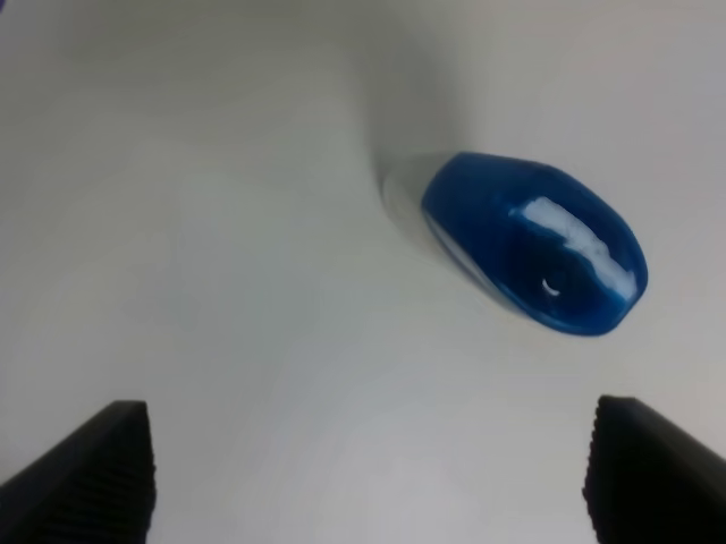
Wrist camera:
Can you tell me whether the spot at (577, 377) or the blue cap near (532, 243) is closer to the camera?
The blue cap near (532, 243).
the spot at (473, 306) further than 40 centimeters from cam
No.
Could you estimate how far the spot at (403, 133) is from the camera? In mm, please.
About 307 millimeters.
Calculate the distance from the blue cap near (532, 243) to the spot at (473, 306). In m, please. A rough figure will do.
About 0.15 meters.
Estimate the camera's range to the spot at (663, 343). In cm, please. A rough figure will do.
About 33 centimeters.
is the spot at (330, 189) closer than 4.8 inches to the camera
No.
